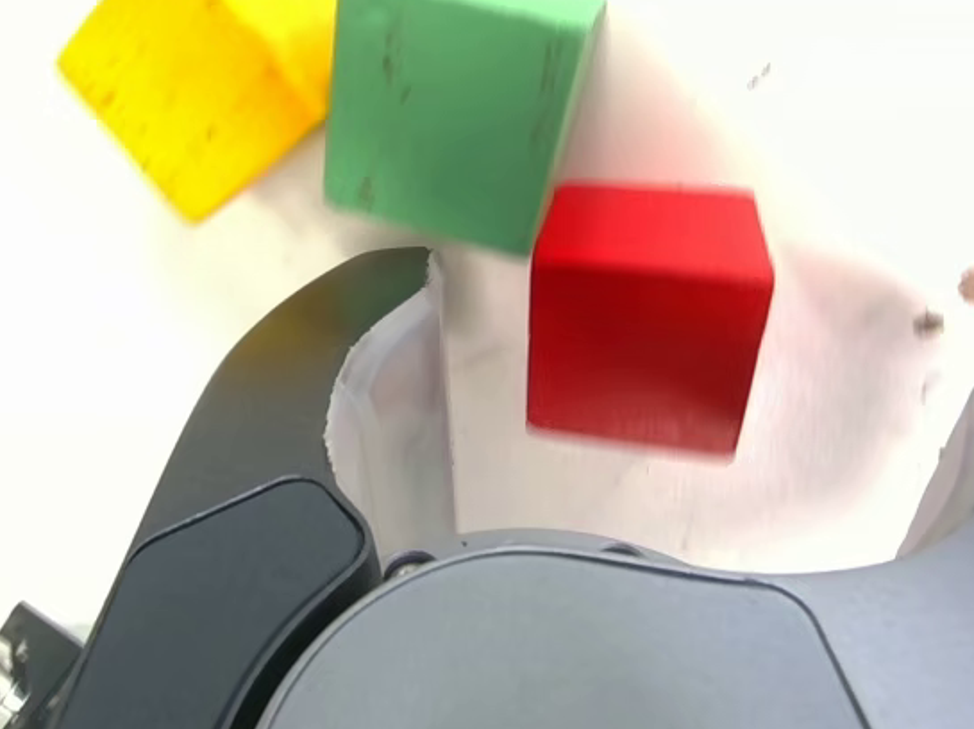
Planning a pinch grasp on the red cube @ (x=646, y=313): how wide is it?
My estimate is 1.6 inches.

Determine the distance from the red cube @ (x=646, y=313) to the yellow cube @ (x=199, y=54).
Just about 3.5 inches.

